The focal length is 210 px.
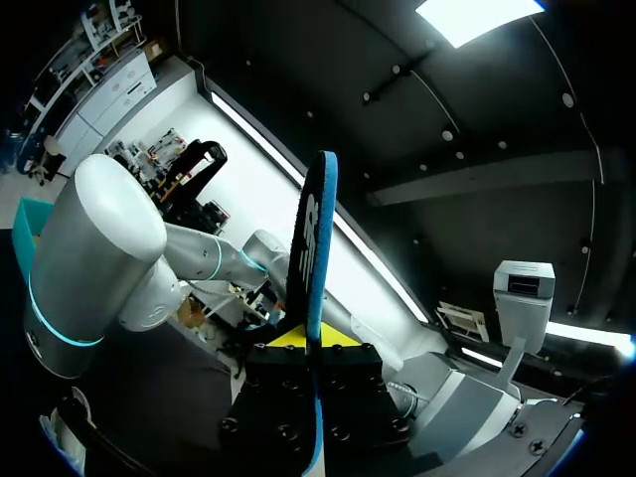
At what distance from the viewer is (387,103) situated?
187.4 centimetres

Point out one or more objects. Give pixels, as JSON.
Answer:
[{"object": "insole", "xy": [315, 238]}]

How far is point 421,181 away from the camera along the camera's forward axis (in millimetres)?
2037

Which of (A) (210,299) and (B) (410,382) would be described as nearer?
(B) (410,382)

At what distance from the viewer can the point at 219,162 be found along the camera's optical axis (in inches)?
81.81

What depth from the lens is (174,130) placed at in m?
2.510

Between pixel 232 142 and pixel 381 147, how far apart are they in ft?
7.479

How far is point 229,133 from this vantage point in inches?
113.31

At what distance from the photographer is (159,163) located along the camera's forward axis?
8.031ft

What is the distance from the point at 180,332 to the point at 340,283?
303.3 cm

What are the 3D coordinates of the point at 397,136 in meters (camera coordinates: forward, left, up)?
(2.179, -0.978, 1.298)

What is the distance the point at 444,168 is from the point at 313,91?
2.063m

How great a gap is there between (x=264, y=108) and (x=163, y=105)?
176.2 centimetres

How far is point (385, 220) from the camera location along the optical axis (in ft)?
11.238

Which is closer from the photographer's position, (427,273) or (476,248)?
(476,248)

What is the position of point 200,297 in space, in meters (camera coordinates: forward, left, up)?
(2.788, 1.773, -0.824)

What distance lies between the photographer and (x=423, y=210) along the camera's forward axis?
9.464ft

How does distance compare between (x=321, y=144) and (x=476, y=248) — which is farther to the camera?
(x=321, y=144)
